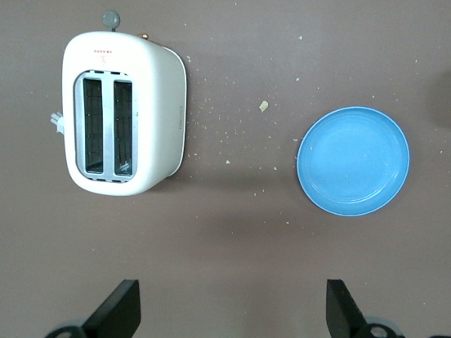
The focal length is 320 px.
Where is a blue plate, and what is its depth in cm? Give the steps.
Position in the image: (354, 151)
Edge pixels: (297, 161), (408, 161)
Size in pixels = 408 − 297 = 111 px
Actual size ≈ 19.6 cm
Depth = focal length × actual size ÷ size in pixels = 320 × 19.6 ÷ 111 = 56.5 cm
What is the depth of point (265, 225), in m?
0.614
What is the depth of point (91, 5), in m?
0.541
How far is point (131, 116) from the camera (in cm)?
45.7
